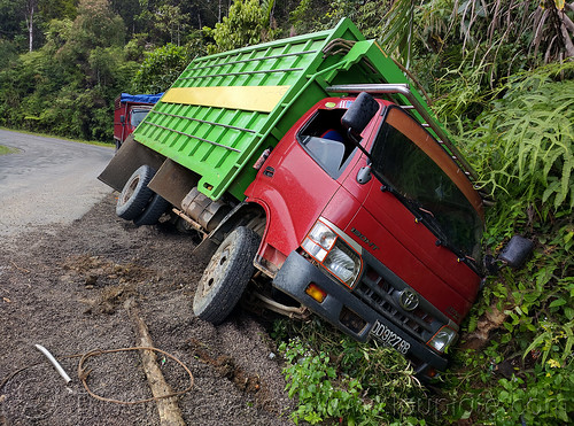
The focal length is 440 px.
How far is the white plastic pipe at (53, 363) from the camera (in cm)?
271.1
